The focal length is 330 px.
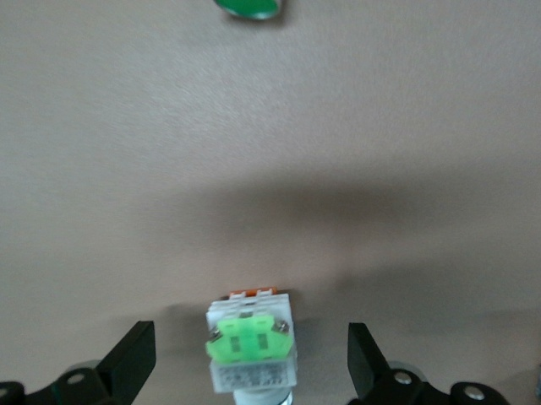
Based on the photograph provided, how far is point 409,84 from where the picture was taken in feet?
0.467

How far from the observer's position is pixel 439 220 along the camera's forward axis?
15.3 cm

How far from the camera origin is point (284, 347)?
5.57 inches

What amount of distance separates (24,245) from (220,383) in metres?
0.119

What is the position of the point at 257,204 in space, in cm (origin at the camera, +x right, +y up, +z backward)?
(-0.7, 0.1, -15.5)

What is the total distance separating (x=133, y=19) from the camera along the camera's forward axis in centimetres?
14.2

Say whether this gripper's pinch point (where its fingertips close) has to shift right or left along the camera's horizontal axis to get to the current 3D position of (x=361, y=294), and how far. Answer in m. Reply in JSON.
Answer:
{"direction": "right", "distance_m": 0.054}

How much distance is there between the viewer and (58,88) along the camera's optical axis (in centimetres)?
14.8

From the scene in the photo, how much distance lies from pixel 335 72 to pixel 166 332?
152 millimetres

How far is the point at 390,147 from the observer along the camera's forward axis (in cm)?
14.8

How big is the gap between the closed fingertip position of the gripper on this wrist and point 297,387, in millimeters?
43

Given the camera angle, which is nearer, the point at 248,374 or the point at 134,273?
the point at 248,374

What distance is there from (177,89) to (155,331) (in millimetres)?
122

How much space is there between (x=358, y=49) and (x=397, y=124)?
3.7cm

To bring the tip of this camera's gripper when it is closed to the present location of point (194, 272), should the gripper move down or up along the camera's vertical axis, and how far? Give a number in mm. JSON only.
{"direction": "up", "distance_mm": 29}

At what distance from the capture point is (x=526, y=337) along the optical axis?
0.163 metres

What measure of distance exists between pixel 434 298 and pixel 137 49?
0.597ft

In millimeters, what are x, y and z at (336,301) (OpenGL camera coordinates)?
(32, -48, -163)

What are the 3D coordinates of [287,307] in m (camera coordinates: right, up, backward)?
(0.007, -0.045, -0.147)

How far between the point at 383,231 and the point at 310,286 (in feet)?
0.145

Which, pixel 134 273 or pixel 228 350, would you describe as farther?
pixel 134 273

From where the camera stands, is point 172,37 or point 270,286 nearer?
point 172,37

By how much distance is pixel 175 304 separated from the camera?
0.167m

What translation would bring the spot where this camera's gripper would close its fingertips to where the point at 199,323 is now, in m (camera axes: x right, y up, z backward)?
(-0.028, 0.002, -0.004)

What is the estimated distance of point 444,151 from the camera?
0.147m
